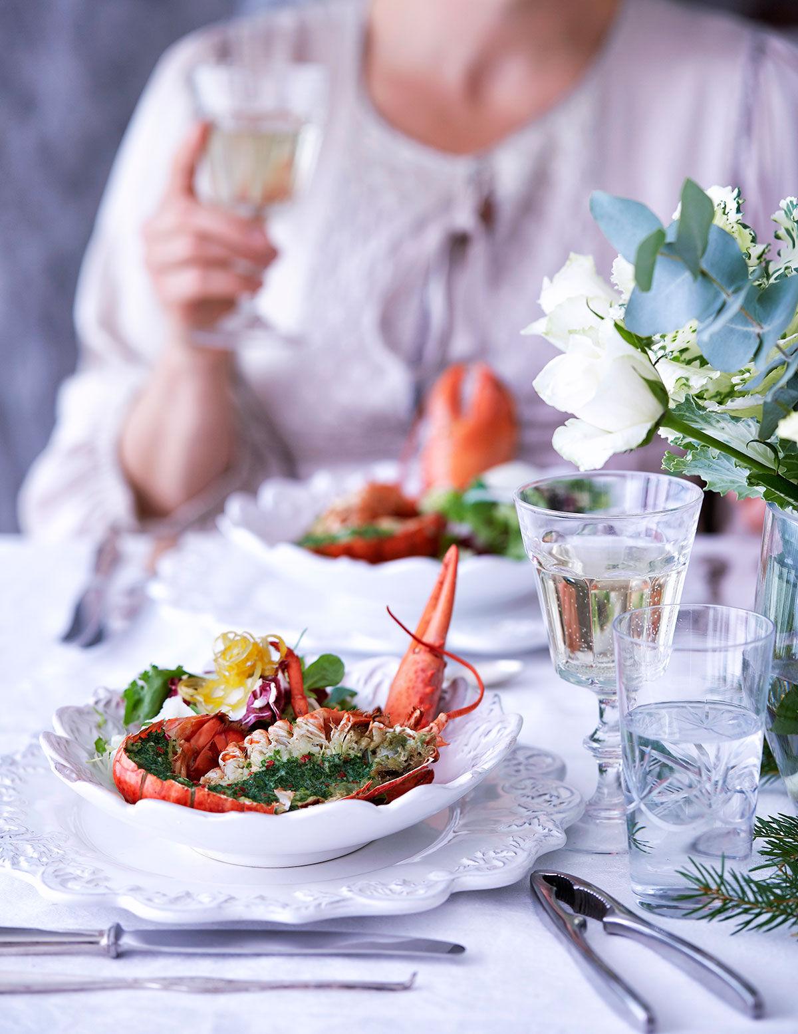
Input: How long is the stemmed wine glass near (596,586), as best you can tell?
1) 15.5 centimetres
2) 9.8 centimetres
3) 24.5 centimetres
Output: 1)
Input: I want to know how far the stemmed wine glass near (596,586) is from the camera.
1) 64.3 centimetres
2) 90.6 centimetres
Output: 1)
